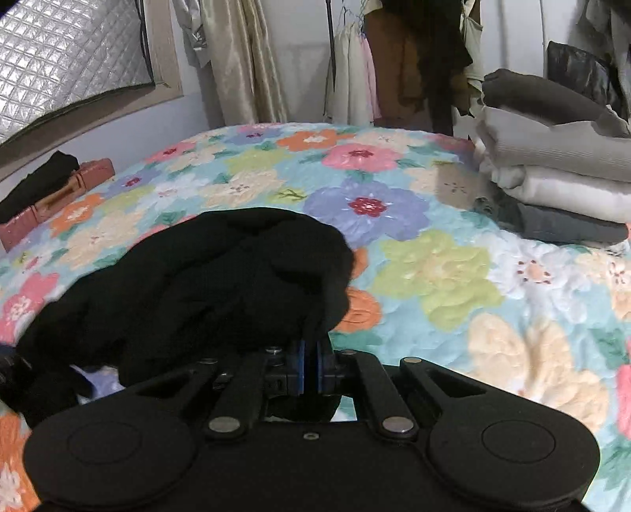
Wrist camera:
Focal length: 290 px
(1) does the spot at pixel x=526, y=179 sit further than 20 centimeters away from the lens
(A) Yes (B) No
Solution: A
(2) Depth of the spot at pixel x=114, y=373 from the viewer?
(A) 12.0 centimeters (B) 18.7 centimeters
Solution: B
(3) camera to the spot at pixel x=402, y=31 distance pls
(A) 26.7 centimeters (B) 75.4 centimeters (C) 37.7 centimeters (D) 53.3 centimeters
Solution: B
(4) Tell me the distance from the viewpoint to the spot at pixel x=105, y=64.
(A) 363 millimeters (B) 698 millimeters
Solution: B
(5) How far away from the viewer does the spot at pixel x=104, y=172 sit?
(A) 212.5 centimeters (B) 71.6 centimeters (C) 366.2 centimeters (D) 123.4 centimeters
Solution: B
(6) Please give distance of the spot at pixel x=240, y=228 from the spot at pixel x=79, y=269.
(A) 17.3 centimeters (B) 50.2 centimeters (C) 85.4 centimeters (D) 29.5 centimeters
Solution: D
